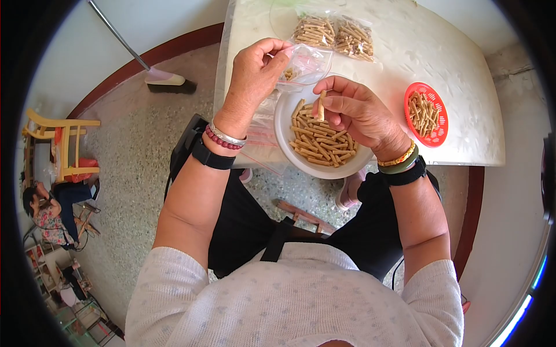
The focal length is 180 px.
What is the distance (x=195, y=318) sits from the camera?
0.12 metres

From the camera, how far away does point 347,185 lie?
29.07 inches

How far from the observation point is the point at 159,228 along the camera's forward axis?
0.727ft

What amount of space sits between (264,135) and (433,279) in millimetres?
403

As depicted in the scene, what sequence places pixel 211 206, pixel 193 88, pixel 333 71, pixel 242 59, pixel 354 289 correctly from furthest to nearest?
1. pixel 193 88
2. pixel 333 71
3. pixel 211 206
4. pixel 354 289
5. pixel 242 59

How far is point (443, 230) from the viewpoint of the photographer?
0.20 metres

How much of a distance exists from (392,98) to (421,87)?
0.10m

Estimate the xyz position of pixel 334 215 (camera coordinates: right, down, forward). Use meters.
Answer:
(0.237, 0.180, 0.827)

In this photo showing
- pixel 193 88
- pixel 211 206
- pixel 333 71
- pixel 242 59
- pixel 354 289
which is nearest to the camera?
pixel 242 59

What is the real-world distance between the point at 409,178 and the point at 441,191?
1.07 metres

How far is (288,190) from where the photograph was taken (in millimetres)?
818

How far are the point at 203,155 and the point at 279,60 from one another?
0.16 metres

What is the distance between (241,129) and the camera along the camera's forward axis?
0.22 meters

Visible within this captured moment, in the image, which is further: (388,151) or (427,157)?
(427,157)

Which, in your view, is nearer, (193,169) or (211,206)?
(193,169)

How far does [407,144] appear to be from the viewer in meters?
0.20

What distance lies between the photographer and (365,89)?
193 millimetres

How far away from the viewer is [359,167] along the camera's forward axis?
0.30 meters

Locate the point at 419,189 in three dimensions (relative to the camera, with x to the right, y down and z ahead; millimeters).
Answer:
(199, 17, 207)

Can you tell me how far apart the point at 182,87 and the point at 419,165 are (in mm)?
981

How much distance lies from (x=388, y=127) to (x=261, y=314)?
268mm

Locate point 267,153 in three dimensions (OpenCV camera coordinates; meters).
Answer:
(-0.036, -0.051, 0.365)

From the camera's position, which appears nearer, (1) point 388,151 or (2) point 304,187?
(1) point 388,151
